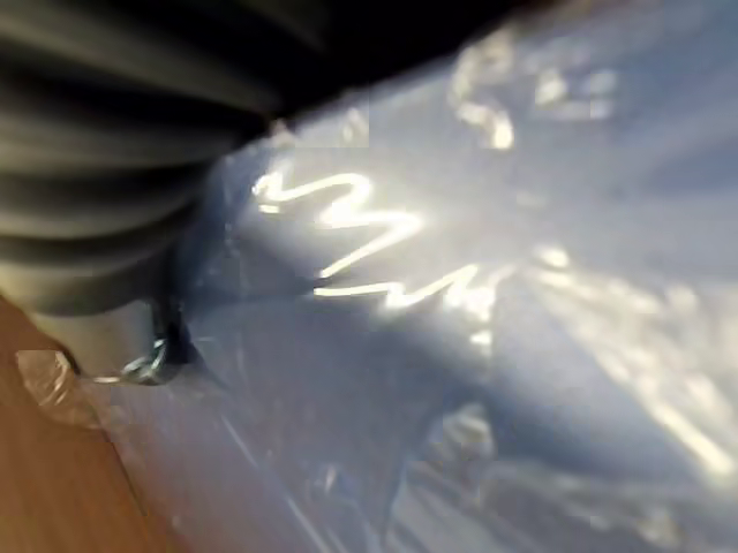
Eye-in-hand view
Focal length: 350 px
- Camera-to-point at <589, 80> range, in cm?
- 6.6 cm
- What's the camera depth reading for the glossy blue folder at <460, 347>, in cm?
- 7.8 cm
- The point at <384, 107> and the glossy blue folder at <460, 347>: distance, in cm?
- 5.9 cm
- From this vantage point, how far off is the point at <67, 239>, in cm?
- 7.5 cm
